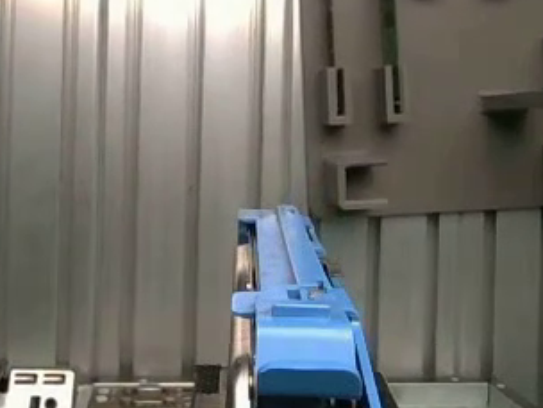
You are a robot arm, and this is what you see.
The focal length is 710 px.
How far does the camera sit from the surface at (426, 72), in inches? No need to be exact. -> 18 in
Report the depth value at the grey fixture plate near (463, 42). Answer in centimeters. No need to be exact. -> 46 cm
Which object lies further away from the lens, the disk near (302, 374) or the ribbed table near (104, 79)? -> the ribbed table
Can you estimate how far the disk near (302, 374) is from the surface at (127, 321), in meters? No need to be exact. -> 0.36 m
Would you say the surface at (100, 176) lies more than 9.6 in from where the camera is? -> yes
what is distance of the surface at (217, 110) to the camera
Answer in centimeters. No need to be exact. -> 45 cm
